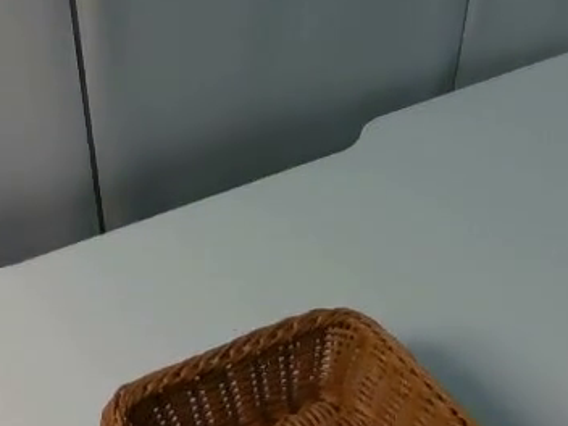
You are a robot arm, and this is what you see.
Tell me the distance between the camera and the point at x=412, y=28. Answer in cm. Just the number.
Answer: 96.7
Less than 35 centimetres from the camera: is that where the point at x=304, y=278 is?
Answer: No.
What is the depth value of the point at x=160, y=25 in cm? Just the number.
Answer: 80.9
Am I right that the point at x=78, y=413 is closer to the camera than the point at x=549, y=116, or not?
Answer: Yes.
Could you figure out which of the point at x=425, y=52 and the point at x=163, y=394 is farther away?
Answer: point at x=425, y=52
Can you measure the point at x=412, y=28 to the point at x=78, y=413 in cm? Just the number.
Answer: 51.0
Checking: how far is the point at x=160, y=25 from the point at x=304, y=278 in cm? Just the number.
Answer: 23.8
